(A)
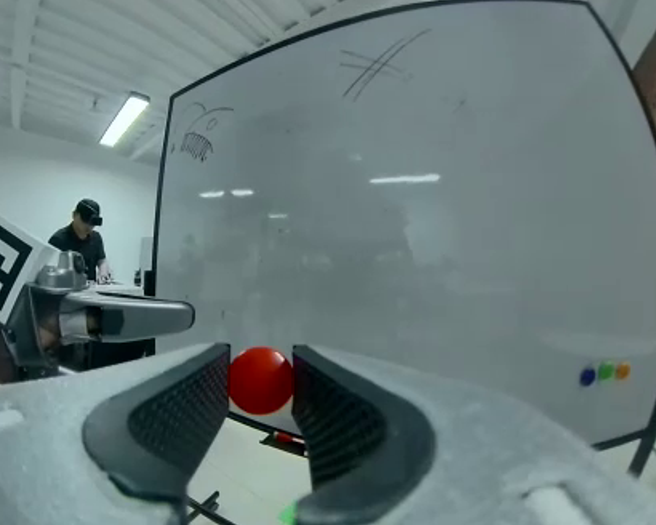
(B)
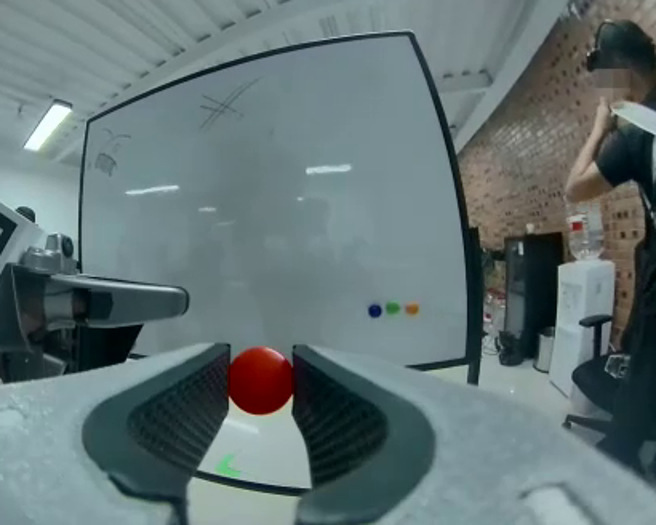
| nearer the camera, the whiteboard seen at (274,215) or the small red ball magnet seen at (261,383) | the small red ball magnet |
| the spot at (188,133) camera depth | 54.6 cm |
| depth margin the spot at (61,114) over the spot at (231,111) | 47.4 cm |
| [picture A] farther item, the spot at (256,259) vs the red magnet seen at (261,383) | the spot at (256,259) |
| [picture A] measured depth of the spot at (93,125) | 177.6 cm |
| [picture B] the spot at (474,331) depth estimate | 58.0 cm |
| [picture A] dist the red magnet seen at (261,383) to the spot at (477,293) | 36.9 cm |
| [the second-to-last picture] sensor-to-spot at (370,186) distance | 40.9 cm |
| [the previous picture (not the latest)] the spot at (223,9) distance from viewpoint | 101.2 cm |
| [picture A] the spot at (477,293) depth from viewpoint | 36.9 cm |
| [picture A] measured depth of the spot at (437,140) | 37.7 cm |
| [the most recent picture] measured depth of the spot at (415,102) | 54.4 cm |
